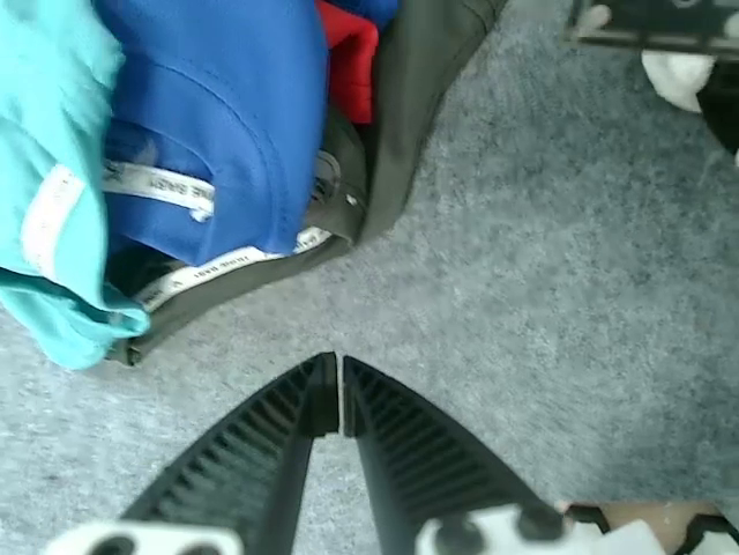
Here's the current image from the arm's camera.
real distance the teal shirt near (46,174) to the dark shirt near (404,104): 13.1 centimetres.
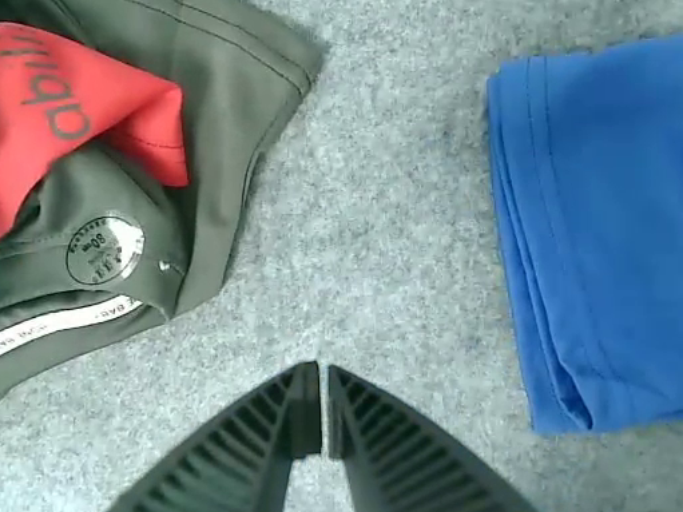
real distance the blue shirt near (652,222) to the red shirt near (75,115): 20.7 centimetres.
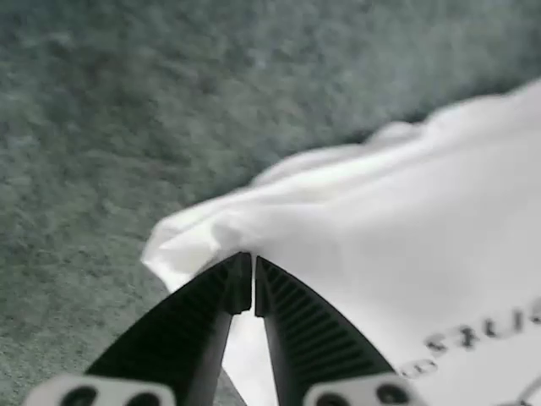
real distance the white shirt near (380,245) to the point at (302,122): 5.1 centimetres.
